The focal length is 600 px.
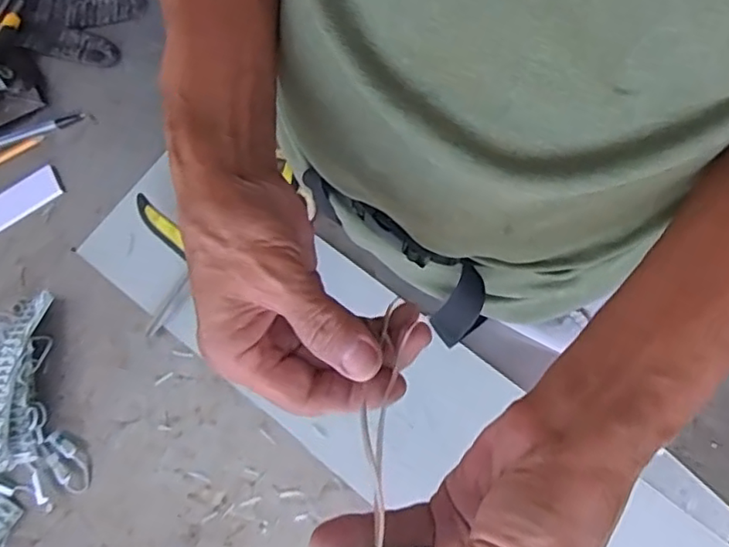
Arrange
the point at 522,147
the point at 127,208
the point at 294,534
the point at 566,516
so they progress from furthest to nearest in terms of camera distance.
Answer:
the point at 127,208 → the point at 294,534 → the point at 522,147 → the point at 566,516

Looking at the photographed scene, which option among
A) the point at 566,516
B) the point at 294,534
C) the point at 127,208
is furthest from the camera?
the point at 127,208

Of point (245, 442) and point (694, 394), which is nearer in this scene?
point (694, 394)

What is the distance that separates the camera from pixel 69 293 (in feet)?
1.818

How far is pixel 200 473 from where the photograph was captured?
1.698 feet

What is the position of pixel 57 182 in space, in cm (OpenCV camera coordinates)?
(-27.9, -8.7, 56.8)

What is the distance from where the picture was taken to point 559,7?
0.210 m

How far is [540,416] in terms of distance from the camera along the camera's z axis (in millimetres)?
267

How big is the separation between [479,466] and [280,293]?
0.118 m

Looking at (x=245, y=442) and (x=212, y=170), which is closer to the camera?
(x=212, y=170)

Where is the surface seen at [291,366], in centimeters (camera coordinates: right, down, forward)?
(-3.3, 4.1, 29.1)

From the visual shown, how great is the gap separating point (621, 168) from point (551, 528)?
0.156 m

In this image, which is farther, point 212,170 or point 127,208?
point 127,208

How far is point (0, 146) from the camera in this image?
0.573 m

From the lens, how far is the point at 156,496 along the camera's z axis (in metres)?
0.519

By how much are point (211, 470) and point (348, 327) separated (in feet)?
0.968

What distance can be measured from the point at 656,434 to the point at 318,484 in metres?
0.314

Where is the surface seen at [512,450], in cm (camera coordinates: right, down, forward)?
(6.6, 7.5, 26.9)

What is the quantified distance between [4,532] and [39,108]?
361 mm

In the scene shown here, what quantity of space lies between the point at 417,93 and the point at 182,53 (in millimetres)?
130

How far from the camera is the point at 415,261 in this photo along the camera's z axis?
38.3 cm

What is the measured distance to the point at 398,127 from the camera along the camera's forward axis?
0.282 meters

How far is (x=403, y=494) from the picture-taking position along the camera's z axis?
500 mm
